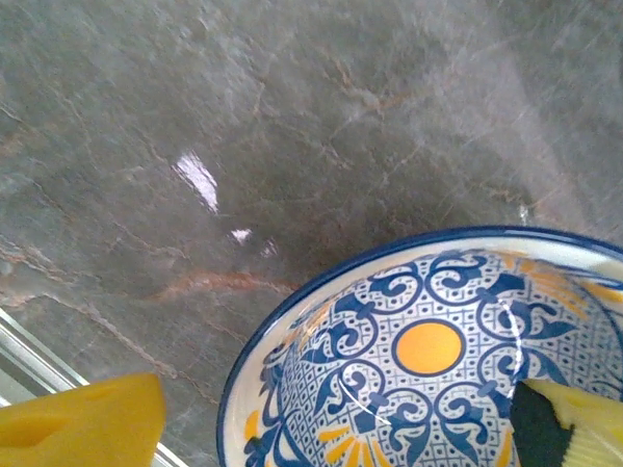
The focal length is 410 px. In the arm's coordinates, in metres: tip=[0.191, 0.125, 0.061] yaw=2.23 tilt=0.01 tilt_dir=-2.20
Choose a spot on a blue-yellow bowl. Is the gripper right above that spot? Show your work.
Blue-yellow bowl: at (447, 354)
Spot straight below the gripper: (333, 308)
Offset right in the picture: about 0.039 m
Offset up in the picture: about -0.023 m
Picture right, in the arm's axes = (cos(yaw), sin(yaw)) = (cos(2.23), sin(2.23)) = (-0.612, 0.790)
Picture up, in the arm's axes = (-sin(yaw), cos(yaw)) = (-0.790, -0.612)
Move = offset right * picture right + offset up * picture up = 0.039 * (-0.612, 0.790) + (-0.023) * (-0.790, -0.612) = (-0.006, 0.045) m
New position = tip + move = (0.191, 0.125) + (-0.006, 0.045) = (0.185, 0.170) m
Length of the move = sqrt((-0.006)^2 + 0.045^2) = 0.045 m
Lined up (within 0.02 m)? 0.045 >= 0.02, so no
